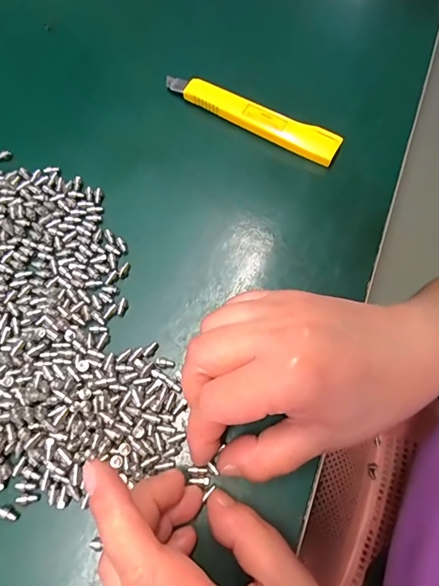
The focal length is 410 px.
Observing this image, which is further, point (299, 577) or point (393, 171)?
point (393, 171)

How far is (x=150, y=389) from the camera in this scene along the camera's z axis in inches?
8.92

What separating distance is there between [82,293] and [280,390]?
13.4 cm

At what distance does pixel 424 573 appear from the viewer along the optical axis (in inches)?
8.80

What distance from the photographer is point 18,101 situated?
25.74 inches

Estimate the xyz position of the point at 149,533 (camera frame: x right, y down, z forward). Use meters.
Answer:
(-0.026, 0.088, 0.154)

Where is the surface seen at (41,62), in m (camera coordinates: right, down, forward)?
(-0.258, -0.333, 0.598)

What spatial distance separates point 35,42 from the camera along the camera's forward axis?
1.887ft

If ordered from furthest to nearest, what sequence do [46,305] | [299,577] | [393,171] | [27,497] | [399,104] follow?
[393,171] > [399,104] > [46,305] > [27,497] > [299,577]

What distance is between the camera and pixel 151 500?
0.181 meters

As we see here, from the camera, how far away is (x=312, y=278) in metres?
0.249

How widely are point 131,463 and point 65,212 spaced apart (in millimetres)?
156

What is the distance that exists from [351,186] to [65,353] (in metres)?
0.210

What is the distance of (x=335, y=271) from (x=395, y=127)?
454 mm

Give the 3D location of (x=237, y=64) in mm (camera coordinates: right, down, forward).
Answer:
(27, -341, 613)

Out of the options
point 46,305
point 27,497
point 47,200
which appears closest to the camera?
point 27,497

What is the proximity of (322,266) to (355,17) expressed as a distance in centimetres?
37.8

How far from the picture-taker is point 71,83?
628 millimetres

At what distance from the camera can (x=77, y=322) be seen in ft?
0.787

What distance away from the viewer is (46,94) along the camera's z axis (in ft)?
2.113

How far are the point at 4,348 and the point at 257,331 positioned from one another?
0.144 meters

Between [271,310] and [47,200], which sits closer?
[271,310]

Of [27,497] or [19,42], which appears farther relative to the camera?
[19,42]
